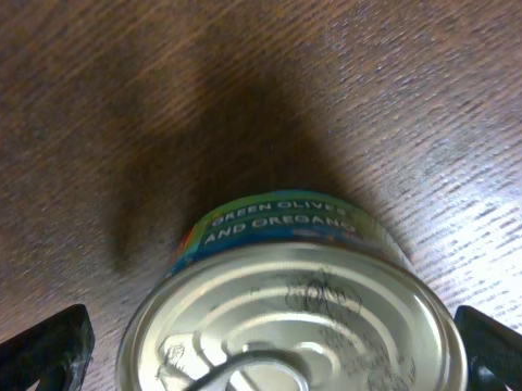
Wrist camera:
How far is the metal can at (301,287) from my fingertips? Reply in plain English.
Straight-line range from the fingertips to the metal can at (301,287): 30 mm.
